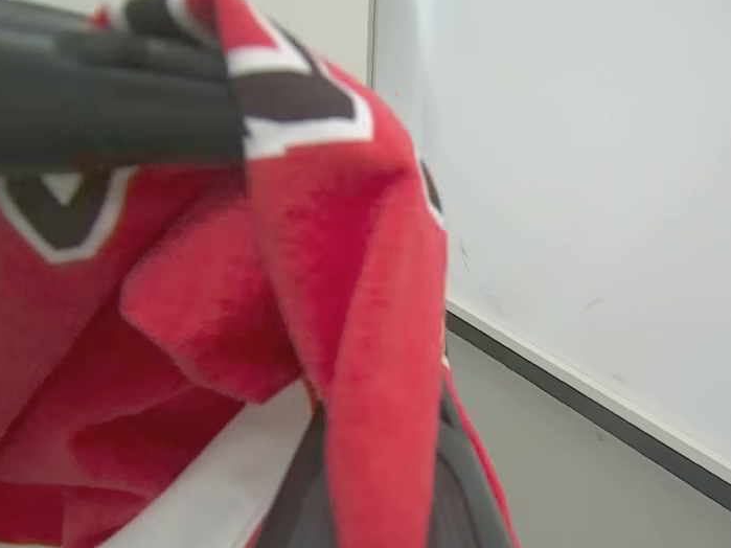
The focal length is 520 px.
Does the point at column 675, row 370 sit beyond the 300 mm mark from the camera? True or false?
true
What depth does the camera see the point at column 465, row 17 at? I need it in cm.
About 86.2 cm.
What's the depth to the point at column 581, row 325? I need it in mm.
Its depth is about 824 mm.
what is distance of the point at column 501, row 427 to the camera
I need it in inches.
About 31.9 in.
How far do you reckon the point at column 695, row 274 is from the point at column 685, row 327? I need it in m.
~0.079 m
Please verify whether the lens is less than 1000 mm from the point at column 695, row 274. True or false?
true
